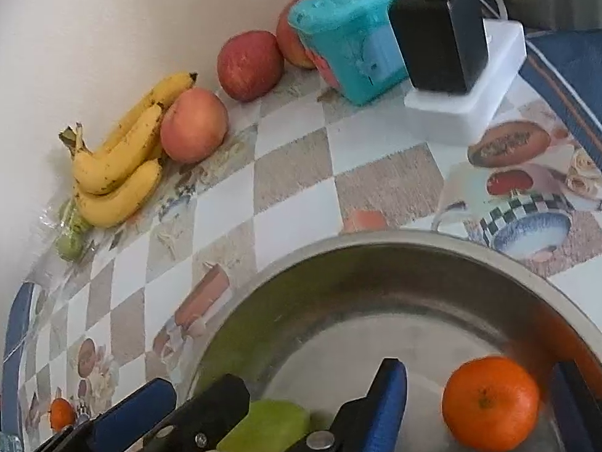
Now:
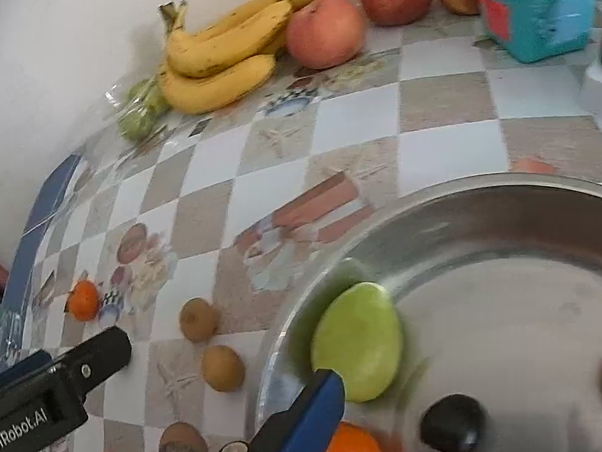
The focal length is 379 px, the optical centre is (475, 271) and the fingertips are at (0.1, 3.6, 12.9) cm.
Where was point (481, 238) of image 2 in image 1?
[317, 307]
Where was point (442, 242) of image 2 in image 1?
[286, 318]
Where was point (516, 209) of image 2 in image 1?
[334, 274]
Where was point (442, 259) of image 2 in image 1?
[291, 334]
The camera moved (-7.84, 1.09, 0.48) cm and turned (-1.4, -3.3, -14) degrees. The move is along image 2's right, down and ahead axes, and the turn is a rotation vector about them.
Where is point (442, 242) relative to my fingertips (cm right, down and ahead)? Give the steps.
Match in image 1: (286, 318)
Lens distortion: too large to triangulate
Estimated depth ≈ 18.7 cm
Right of the camera = (x − centre x) × depth / focal length = (442 − 475) × 18.7 / 379 = -1.6 cm
Down from the camera = (y − centre y) × depth / focal length = (242 − 271) × 18.7 / 379 = -1.4 cm
Offset = (right, down, depth) − fingertips = (-1.6, -1.4, 18.7) − (0.1, 3.6, 12.9) = (-1.7, -5.0, 5.8) cm
Would closing now pinch that exact spot? no
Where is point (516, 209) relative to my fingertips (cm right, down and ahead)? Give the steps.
Match in image 1: (334, 274)
Lens distortion: small
Corrected for the turn = (334, 274) rotated by (1.4, 3.3, 14) degrees = (362, 234)
Parallax in x = 362 − 516 = -154 px
Pixels from centre = 362 − 475 = -113 px
Depth = (focal length × move right − pixels from centre × move ahead) / parallax = (379 × (-7.84) − (-113) × 0.48) / (-154) = (-2971.36 − (-54.24)) / (-154) = -2917.12 / (-154) = 18.9 cm
Right of the camera = (x − centre x) × depth / focal length = (516 − 475) × 18.9 / 379 = 2.0 cm
Down from the camera = (y − centre y) × depth / focal length = (209 − 271) × 18.9 / 379 = -3.1 cm
Offset = (right, down, depth) − fingertips = (2.0, -3.1, 18.9) − (0.1, 3.6, 12.9) = (1.9, -6.7, 6.0) cm
Would closing now pinch that exact spot? no
